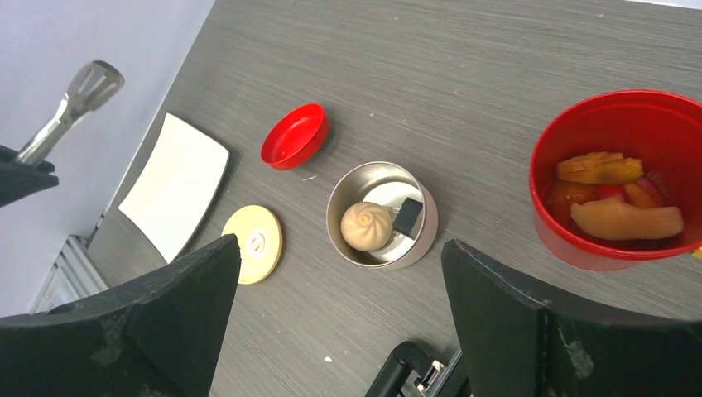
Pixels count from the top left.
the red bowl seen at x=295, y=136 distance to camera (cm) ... 53.7
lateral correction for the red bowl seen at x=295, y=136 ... left
